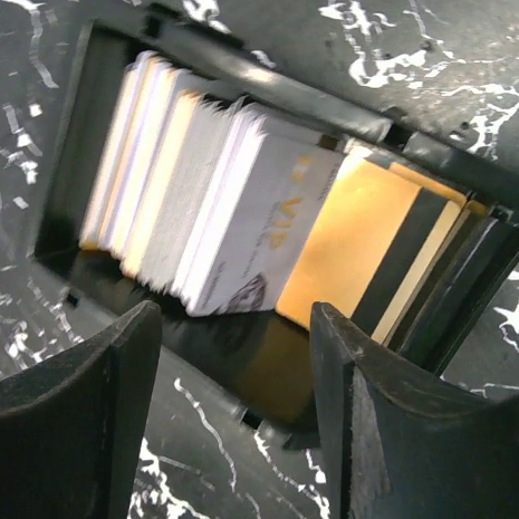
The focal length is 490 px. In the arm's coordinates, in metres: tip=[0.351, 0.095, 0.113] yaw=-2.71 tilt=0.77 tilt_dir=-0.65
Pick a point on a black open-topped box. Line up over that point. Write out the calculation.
Black open-topped box: pixel (248, 348)
Going straight down, the gripper lands at: (319, 255)
Offset right in the image ≈ -0.018 m
Offset up in the image ≈ -0.035 m
Image right, in the arm's axes = (cos(yaw), sin(yaw)) = (cos(-2.71), sin(-2.71)) = (-0.908, -0.418)
Image up, in the arm's axes = (-sin(yaw), cos(yaw)) = (0.418, -0.908)
Move = offset right × image right + offset up × image up = -0.018 × (-0.908, -0.418) + (-0.035) × (0.418, -0.908) = (0.002, 0.039) m
Goal = tip + move = (0.351, 0.095) + (0.002, 0.039) = (0.353, 0.134) m
Distance to move = √(0.002² + 0.039²) = 0.039 m
Already lined up (within 0.02 m)? 0.039 ≥ 0.02, so no
